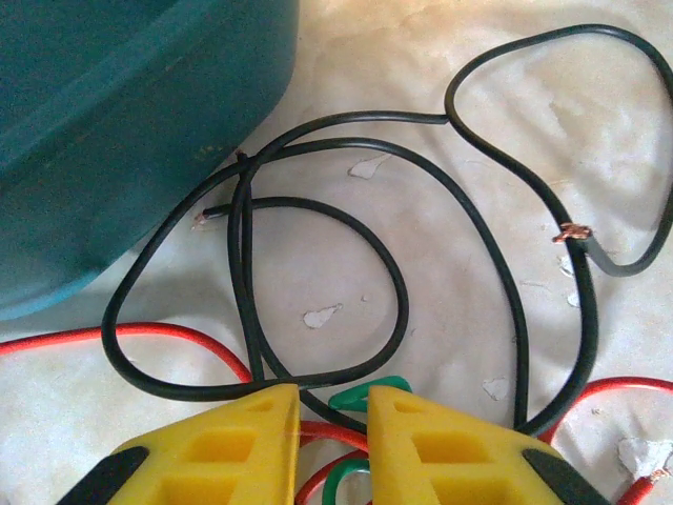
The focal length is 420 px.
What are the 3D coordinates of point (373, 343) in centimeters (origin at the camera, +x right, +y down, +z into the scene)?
(1.3, 2.5, 11.9)

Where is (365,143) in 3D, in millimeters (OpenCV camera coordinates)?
(12, -37, 138)

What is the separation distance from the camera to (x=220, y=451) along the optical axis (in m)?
0.073

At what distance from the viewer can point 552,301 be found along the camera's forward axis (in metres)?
0.125

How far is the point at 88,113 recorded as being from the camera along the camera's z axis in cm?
6.3

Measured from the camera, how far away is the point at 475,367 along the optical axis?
0.118 meters

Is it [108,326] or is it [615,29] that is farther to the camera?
[615,29]

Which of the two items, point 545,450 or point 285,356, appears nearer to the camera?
point 545,450

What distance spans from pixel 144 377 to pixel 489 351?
9.6 centimetres

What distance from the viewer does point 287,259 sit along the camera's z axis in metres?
0.126

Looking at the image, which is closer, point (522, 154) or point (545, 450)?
point (545, 450)

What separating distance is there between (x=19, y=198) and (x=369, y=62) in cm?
12.3

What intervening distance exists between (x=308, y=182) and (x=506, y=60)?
91mm

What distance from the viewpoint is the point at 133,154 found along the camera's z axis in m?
0.086

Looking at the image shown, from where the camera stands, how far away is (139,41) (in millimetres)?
67

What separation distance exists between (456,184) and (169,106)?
0.295ft

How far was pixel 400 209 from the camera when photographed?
133mm
